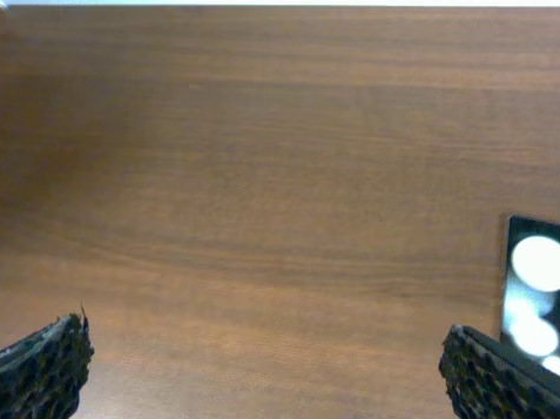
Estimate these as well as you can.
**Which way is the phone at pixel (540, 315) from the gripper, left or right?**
right

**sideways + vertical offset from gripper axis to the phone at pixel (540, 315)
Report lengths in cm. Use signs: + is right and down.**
(26.1, 18.4)

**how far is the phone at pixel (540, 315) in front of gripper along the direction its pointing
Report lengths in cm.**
21.6

